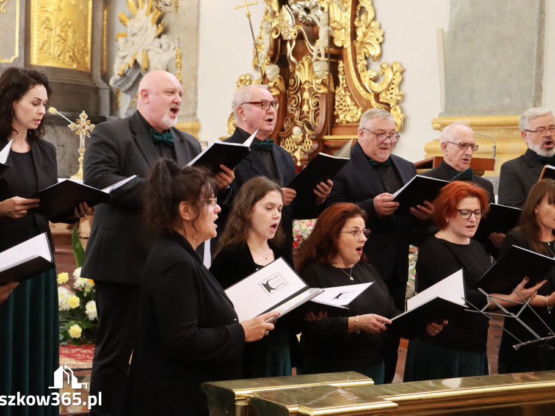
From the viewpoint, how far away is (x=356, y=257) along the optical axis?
10.4 ft

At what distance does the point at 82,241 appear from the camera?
8.27 m

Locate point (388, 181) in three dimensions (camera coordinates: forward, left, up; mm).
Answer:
(4009, -608, 146)

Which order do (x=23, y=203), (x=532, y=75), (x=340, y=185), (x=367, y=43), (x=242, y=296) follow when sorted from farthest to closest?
(x=367, y=43) > (x=532, y=75) > (x=340, y=185) > (x=23, y=203) > (x=242, y=296)

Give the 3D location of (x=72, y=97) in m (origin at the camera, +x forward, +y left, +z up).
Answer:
(11.47, 3.22, 1.74)

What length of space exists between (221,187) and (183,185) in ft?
2.84

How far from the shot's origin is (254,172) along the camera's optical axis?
12.4 feet

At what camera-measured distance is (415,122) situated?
23.6 feet

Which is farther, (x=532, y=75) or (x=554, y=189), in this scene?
(x=532, y=75)

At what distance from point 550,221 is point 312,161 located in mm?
1195

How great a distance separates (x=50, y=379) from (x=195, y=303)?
1.44 metres

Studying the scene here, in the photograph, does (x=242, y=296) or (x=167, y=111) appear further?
(x=167, y=111)

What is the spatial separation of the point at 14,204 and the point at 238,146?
0.98 m

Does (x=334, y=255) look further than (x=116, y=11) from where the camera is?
No

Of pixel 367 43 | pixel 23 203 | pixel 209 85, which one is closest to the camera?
pixel 23 203

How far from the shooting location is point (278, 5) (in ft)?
28.3

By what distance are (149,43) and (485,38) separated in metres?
6.12

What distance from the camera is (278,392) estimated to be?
1.43m

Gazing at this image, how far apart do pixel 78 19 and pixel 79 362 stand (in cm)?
819

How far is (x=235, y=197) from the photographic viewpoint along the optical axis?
3.19 meters

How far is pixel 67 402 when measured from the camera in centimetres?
385

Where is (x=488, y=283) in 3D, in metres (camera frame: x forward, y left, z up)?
(3.08, -0.89, -0.32)

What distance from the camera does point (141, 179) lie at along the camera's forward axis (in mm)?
3153
